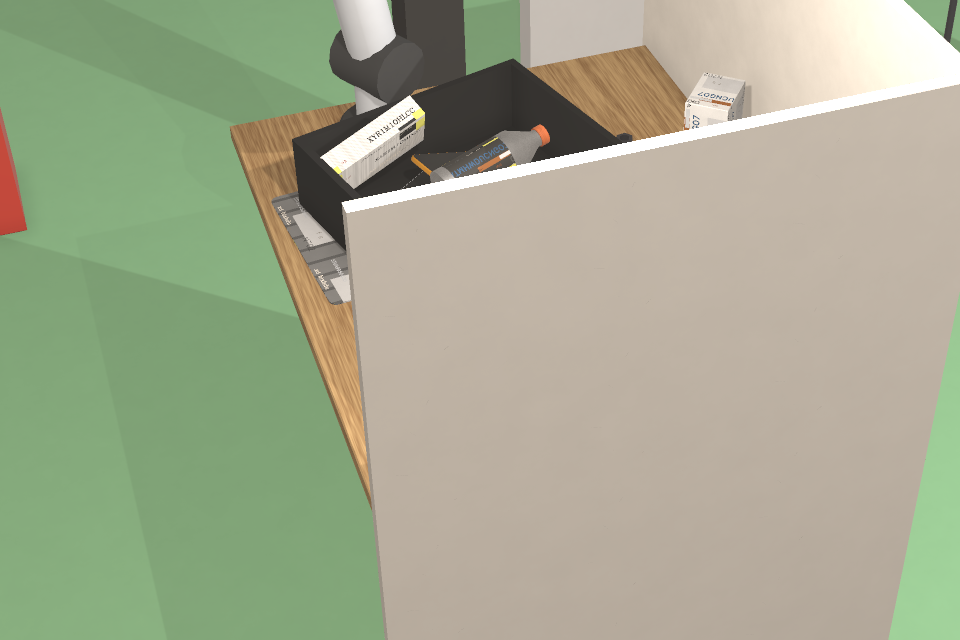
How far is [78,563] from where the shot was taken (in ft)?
10.506

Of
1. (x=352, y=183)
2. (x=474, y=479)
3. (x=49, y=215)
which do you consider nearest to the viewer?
(x=474, y=479)

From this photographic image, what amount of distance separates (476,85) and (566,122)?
167mm

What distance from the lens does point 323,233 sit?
8.220 ft

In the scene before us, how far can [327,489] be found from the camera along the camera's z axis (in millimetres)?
3337

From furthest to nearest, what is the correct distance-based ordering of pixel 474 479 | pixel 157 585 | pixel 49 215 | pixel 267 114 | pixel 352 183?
1. pixel 267 114
2. pixel 49 215
3. pixel 157 585
4. pixel 352 183
5. pixel 474 479

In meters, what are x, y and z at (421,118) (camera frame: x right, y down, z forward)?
(-0.088, -0.302, 2.488)

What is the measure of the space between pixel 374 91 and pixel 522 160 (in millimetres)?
310

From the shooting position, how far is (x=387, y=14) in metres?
2.532

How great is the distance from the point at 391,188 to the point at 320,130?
0.154 meters

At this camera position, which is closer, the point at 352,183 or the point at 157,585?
the point at 352,183

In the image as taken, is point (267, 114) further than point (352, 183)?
Yes

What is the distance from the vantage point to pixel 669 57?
2.806 m

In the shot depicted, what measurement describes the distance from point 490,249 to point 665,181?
0.207 meters

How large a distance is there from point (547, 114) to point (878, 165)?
789 mm

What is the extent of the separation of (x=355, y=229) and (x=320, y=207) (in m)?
0.779

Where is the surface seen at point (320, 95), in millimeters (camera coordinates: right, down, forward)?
(-430, -605, 4468)

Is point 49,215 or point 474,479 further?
point 49,215

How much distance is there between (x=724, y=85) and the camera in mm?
2464

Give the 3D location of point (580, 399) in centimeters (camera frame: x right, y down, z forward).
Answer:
(12.1, 9.5, 198.8)

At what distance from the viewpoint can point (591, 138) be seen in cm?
250.7

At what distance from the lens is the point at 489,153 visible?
2383 millimetres

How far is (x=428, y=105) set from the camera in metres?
2.586
